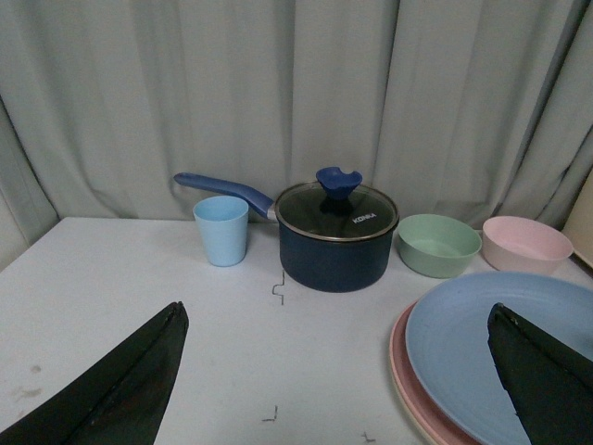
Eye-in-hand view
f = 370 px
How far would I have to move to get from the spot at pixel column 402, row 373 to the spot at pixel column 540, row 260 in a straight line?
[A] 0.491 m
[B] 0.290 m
B
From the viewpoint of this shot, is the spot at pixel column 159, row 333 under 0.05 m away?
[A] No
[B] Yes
A
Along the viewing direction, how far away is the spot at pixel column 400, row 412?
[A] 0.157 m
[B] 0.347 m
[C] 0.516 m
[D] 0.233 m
B
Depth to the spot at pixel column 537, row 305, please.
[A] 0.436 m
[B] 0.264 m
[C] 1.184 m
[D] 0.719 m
A
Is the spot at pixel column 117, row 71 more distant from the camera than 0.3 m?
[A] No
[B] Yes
B
